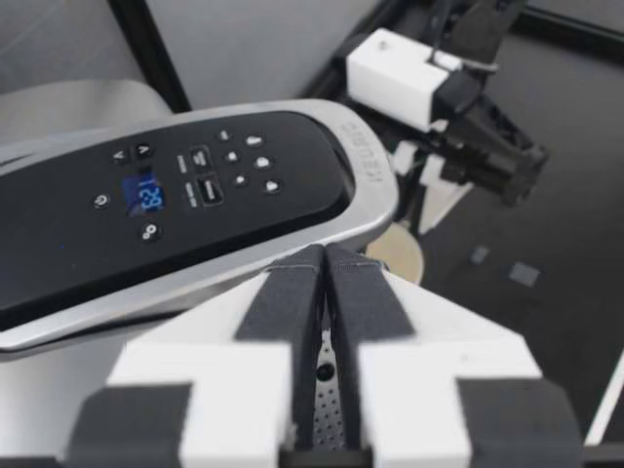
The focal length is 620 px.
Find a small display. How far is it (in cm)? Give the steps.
Location: (143, 192)
Edges: (124, 195), (162, 188)
Apparent size = sqrt((162 - 124)^2 + (195 - 188)^2) = 39 px
Physical size: about 1.8 cm
Distance = focal length * physical size / apparent size = 620 * 1.8 / 39 = 28.6 cm
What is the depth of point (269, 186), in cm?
29.7
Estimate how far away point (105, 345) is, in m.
0.26
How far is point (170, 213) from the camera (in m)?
0.29
